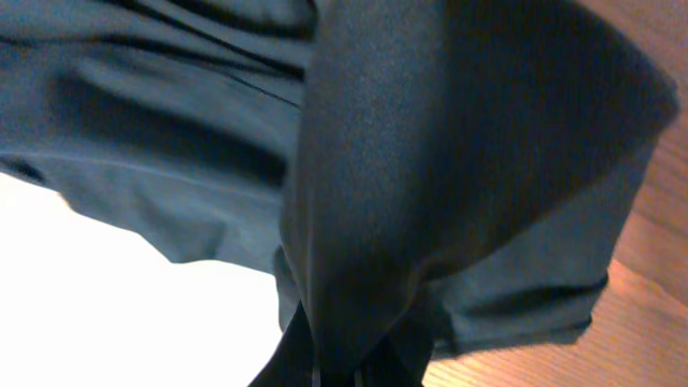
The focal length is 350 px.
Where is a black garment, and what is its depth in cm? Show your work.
Position in the image: (484, 113)
Edge pixels: (60, 192), (634, 192)
Apparent span = 634 − 60 = 574 px
Physical span ≈ 31.9 cm
Distance = focal length × physical span ÷ apparent span = 350 × 31.9 ÷ 574 = 19.5 cm
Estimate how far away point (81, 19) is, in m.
0.167
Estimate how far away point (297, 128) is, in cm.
18.2
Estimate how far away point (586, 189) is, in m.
0.192
